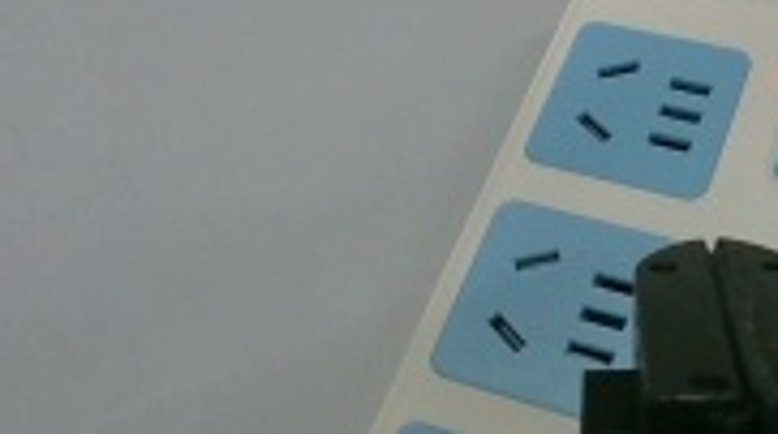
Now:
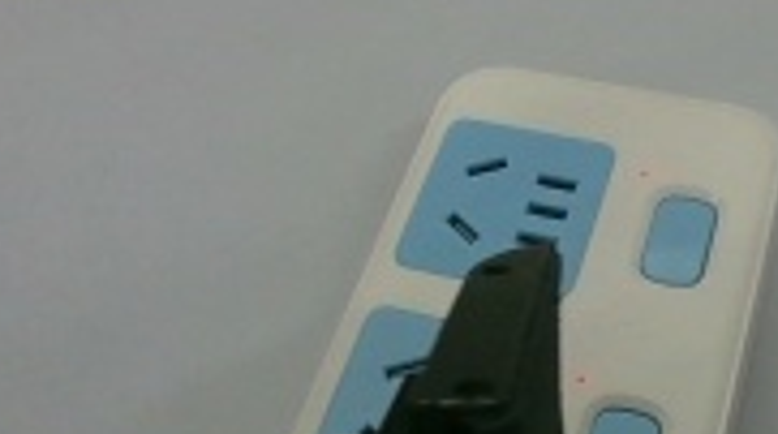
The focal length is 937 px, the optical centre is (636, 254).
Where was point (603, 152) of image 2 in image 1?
[739, 59]
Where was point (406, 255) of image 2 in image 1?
[537, 152]
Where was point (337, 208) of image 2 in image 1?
[453, 117]
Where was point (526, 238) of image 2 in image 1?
[659, 139]
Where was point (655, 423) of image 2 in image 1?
out of view
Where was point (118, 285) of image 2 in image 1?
[235, 184]
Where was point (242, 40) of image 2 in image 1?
out of view
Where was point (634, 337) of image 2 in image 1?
[770, 240]
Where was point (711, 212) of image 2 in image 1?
out of view
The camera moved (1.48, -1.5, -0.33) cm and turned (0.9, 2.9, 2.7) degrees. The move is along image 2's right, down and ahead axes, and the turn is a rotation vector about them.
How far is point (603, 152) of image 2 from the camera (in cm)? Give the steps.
Same point in image 1: (739, 59)
Lens distortion: small
Without the rotation = (739, 59) rotated by (-0.9, -2.9, -2.7) degrees = (682, 72)
Shift in y = 72 - 152 = -80 px
Pixels from centre = 72 - 254 = -182 px
Depth = (focal length * move down - pixels from centre * move ahead) / shift = (937 * (-1.5) - (-182) * (-0.33)) / (-80) = (-1405.5 - 60.06) / (-80) = -1465.56 / (-80) = 18.3 cm
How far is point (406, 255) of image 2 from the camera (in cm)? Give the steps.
Same point in image 1: (537, 152)
Lens distortion: small
Without the rotation = (537, 152) rotated by (-0.9, -2.9, -2.7) degrees = (485, 172)
Shift in y = 172 - 255 = -83 px
Pixels from centre = 172 - 254 = -82 px
Depth = (focal length * move down - pixels from centre * move ahead) / shift = (937 * (-1.5) - (-82) * (-0.33)) / (-83) = (-1405.5 - 27.06) / (-83) = -1432.56 / (-83) = 17.3 cm
